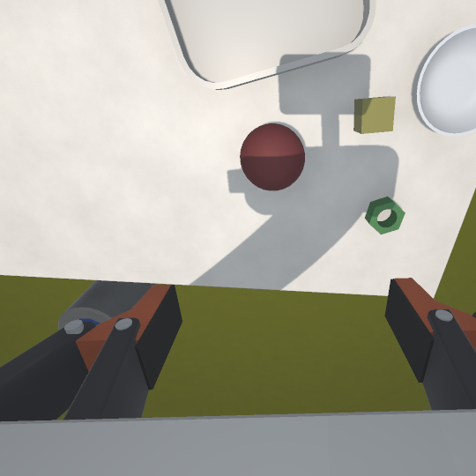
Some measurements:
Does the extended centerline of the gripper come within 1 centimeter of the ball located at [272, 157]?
No
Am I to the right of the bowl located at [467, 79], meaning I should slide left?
No
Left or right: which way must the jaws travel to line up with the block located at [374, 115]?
Right
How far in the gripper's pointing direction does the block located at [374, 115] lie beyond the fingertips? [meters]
About 0.219 meters
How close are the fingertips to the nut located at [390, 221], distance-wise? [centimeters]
About 28.8 centimeters
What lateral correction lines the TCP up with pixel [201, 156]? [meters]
Left: 0.091 meters
